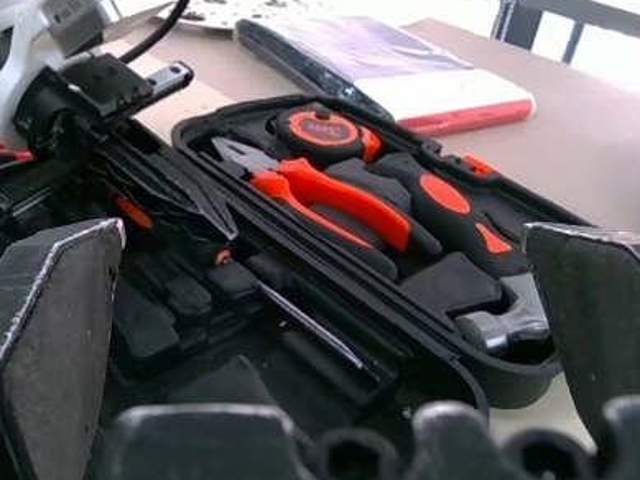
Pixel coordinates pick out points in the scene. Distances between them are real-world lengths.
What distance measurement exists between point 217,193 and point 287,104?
15.5 centimetres

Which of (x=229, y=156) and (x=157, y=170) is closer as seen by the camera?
(x=157, y=170)

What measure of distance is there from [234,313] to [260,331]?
0.013 meters

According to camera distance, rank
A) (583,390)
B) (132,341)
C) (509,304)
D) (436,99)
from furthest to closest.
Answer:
(436,99), (509,304), (132,341), (583,390)

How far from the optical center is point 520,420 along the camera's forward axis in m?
0.264

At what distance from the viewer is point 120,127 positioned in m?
0.284

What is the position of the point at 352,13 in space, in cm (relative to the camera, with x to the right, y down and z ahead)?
(3.5, -24.1, 68.8)

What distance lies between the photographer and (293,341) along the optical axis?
0.264 meters

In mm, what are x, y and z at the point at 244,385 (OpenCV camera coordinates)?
(-27, 52, 234)

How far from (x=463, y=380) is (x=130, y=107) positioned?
17.8 centimetres

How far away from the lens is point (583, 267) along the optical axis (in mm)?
87

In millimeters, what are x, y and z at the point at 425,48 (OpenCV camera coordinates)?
(101, -185, 626)

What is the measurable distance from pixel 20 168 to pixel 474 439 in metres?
0.300

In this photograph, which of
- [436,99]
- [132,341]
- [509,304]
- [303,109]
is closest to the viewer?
[132,341]

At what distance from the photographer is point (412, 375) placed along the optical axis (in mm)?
256

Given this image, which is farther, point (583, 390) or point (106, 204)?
point (106, 204)

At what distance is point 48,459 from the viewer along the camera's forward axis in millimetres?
67

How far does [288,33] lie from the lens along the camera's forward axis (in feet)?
1.945

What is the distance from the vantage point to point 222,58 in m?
0.589

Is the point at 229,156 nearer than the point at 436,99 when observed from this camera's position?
Yes

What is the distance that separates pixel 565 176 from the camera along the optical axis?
1.606 feet

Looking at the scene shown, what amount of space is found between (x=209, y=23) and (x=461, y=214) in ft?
1.294

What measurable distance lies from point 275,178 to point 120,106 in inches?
3.62
